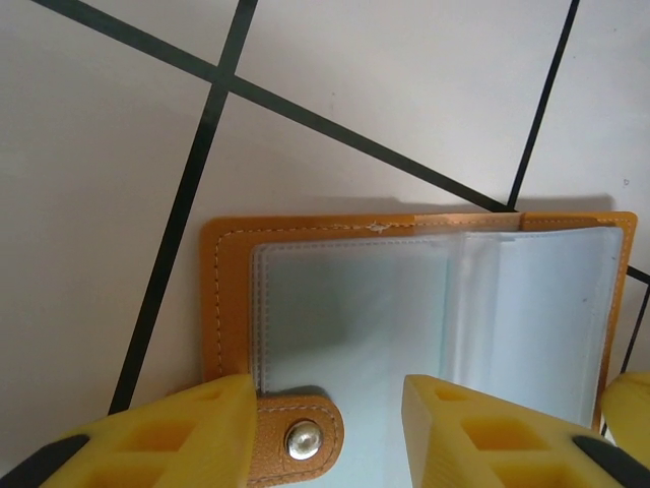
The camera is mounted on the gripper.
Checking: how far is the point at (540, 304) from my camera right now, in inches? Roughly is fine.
5 in
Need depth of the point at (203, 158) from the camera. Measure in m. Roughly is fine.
0.09 m
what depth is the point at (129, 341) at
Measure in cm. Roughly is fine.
9 cm
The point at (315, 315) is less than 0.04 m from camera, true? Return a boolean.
false
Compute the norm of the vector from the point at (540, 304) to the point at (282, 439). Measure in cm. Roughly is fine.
9 cm
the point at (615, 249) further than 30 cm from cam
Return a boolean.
false
